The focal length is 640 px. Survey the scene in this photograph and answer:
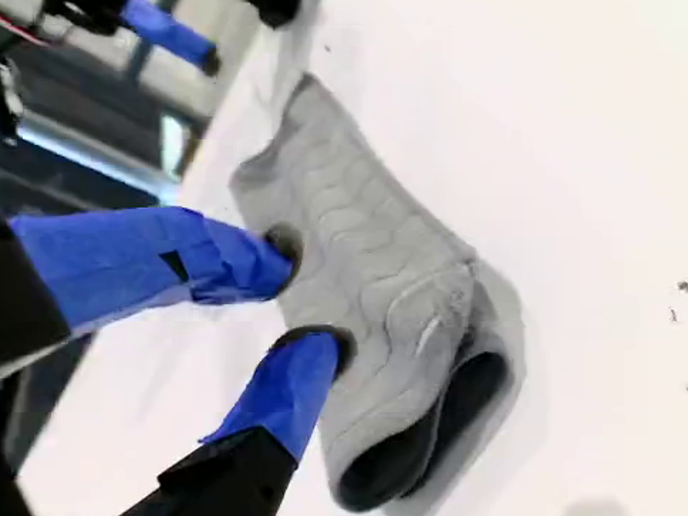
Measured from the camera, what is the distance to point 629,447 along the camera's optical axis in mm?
175

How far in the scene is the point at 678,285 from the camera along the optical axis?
0.182m

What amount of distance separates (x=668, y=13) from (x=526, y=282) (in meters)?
0.106

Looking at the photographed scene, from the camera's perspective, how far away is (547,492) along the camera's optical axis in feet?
0.623

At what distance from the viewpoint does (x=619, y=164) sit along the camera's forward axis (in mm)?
217

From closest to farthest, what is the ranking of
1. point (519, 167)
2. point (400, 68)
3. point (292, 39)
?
point (519, 167) < point (400, 68) < point (292, 39)

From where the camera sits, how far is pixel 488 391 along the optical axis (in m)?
0.225

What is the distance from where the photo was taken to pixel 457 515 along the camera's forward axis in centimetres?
21.5

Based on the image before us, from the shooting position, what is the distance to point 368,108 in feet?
1.240

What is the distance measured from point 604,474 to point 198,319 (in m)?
0.332

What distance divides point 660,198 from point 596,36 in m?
0.084

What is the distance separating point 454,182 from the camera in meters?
0.288

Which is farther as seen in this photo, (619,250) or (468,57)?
(468,57)

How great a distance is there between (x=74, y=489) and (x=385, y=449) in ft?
1.425

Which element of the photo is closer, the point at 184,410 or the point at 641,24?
the point at 641,24

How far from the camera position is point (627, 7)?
0.239m

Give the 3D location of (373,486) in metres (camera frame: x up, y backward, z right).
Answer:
(-0.077, -0.214, 0.010)

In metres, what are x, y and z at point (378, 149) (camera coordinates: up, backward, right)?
(0.059, -0.352, 0.019)

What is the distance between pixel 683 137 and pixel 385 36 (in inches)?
9.04

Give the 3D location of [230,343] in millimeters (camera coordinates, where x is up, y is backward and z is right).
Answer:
(-53, -403, -70)

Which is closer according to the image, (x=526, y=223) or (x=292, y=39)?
(x=526, y=223)

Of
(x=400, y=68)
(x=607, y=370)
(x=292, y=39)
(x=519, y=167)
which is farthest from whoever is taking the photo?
(x=292, y=39)

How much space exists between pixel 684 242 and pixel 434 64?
189 mm
